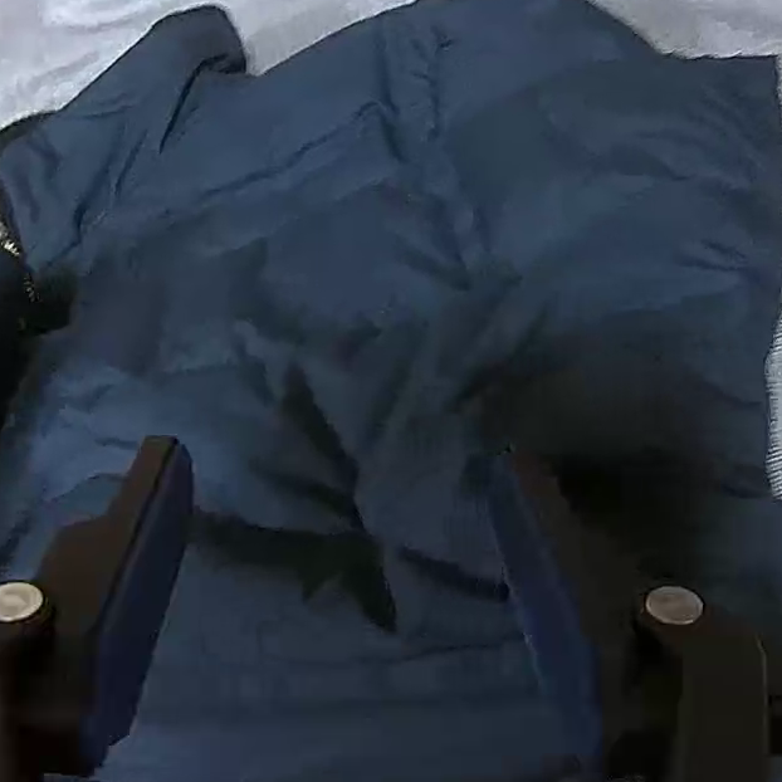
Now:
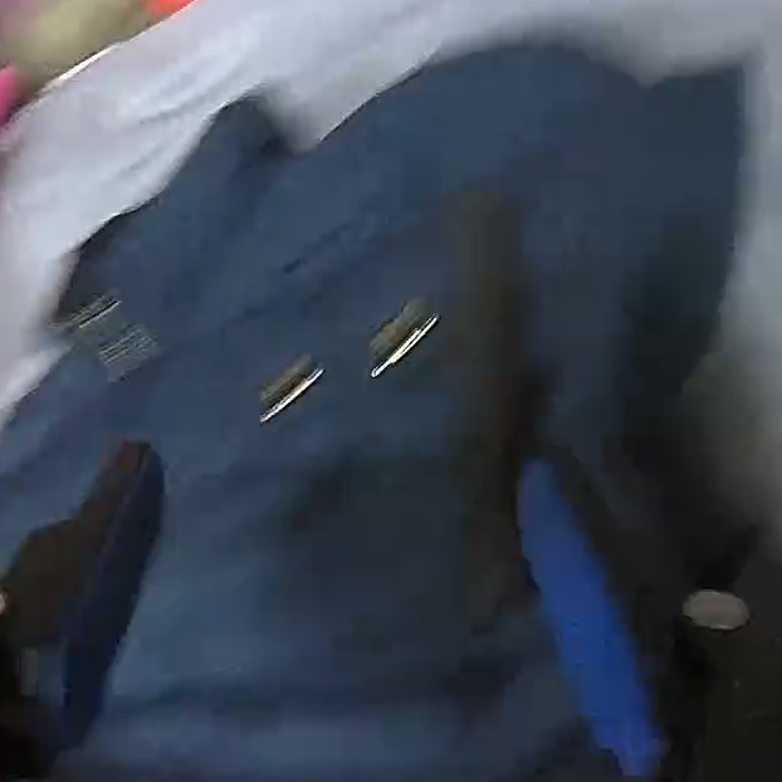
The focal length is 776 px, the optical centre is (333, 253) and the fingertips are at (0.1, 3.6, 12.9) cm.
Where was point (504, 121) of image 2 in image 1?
[501, 73]
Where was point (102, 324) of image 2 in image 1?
[1, 226]
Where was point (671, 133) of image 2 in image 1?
[699, 111]
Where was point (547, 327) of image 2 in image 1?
[523, 293]
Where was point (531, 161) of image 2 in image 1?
[527, 119]
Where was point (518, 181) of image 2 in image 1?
[508, 137]
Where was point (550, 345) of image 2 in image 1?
[524, 312]
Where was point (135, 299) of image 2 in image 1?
[36, 205]
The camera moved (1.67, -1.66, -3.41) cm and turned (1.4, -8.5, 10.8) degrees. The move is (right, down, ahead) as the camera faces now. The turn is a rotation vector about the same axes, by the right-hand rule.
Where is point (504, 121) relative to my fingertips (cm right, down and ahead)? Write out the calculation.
Same point in image 1: (501, 73)
Lens distortion: small
With the camera's turn undone = (501, 73) rotated by (-1.4, 8.5, -10.8) degrees = (587, 46)
Disparity in x = 587 - 504 = 83 px
Pixels from centre = 587 - 333 = 254 px
Depth = (focal length · move right - pixels from centre · move ahead) / disparity = (776 · 1.67 - 254 · (-3.41)) / 83 = (1295.92 - (-866.14)) / 83 = 2162.06 / 83 = 26.0 cm
Right of the camera ≈ 5.9 cm
Down from the camera ≈ -4.6 cm
From the fingertips = (right, down, depth) - fingertips = (5.9, -4.6, 26.0) - (0.1, 3.6, 12.9) = (5.8, -8.2, 13.1) cm
If I closed now, would that point be between the fingertips? no
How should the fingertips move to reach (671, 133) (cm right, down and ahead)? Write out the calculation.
Same point in image 1: (699, 111)
Lens distortion: significant, but it mostly cancels in the depth
With the camera's turn undone = (699, 111) rotated by (-1.4, 8.5, -10.8) degrees = (813, 37)
Disparity in x = 813 - 671 = 142 px
Pixels from centre = 813 - 333 = 480 px
Depth = (focal length · move right - pixels from centre · move ahead) / disparity = (776 · 1.67 - 480 · (-3.41)) / 142 = (1295.92 - (-1636.8)) / 142 = 2932.72 / 142 = 20.7 cm
Right of the camera ≈ 9.8 cm
Down from the camera ≈ -3.4 cm
From the fingertips = (right, down, depth) - fingertips = (9.8, -3.4, 20.7) - (0.1, 3.6, 12.9) = (9.7, -7.0, 7.8) cm
If I closed now, would that point be between the fingertips? no
